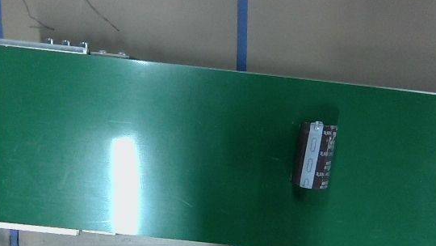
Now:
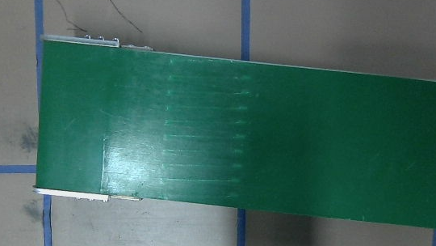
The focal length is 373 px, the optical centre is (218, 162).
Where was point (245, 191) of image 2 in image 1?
[239, 225]
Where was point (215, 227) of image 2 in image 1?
out of view
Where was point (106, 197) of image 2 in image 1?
[76, 232]
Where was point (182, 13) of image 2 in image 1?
[166, 8]
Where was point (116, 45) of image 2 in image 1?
[84, 52]
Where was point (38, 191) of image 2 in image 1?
out of view
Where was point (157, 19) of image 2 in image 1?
[136, 16]
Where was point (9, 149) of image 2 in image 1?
out of view
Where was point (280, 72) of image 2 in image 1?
[282, 85]
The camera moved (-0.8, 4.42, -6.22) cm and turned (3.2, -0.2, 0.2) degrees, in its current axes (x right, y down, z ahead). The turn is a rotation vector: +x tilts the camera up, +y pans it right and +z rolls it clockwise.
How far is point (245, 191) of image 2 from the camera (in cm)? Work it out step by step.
In image 1: (239, 225)
Lens distortion: small
With the camera's turn undone = (239, 225) rotated by (-3.2, 0.2, -0.2) degrees = (241, 247)
Shift in y = 247 - 191 = 56 px
Pixels from centre = 247 - 162 = 85 px
Depth = (focal length · move down - pixels from centre · move ahead) / shift = (373 · 4.42 - 85 · (-6.22)) / 56 = (1648.66 - (-528.7)) / 56 = 2177.36 / 56 = 38.9 cm
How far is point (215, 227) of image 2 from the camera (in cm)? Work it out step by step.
In image 1: out of view, so can't triangulate
Depth by eye ≈ 46.5 cm
